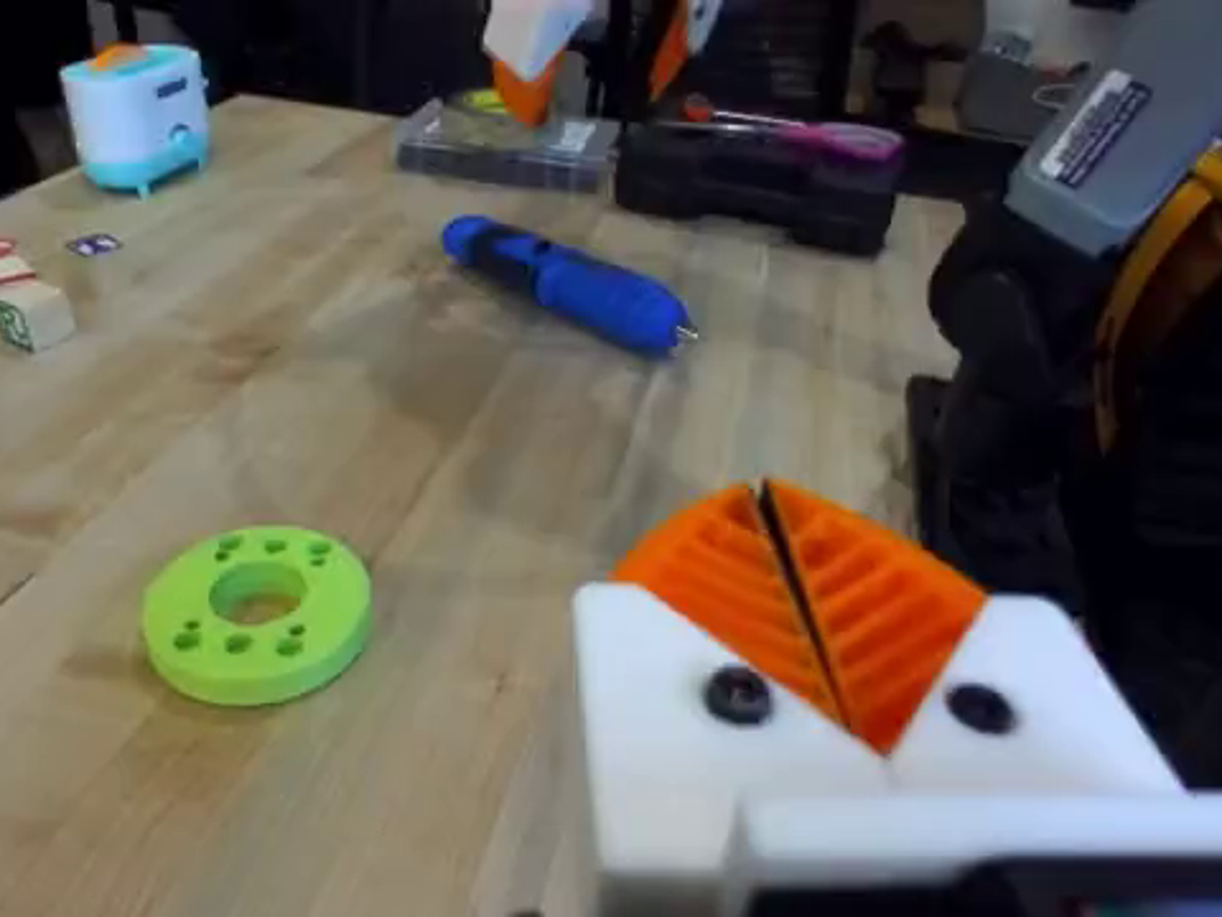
Prompt: The green disc: how wide? Use cm. Roughly is fine. Just the number.
Response: 9

